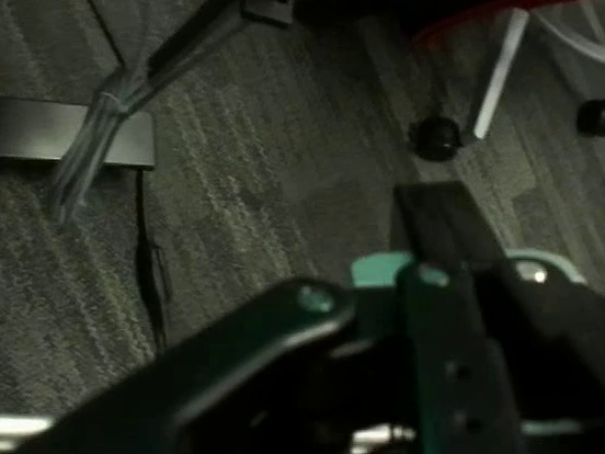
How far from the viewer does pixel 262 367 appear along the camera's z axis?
0.343 ft

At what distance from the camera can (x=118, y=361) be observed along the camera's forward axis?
1159 mm

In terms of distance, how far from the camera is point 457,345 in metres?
0.098

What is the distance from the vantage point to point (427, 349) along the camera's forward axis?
0.098 metres

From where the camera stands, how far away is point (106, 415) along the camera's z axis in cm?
9.4

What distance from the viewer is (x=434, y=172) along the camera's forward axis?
1513 mm

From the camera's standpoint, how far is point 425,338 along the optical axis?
10.0 centimetres
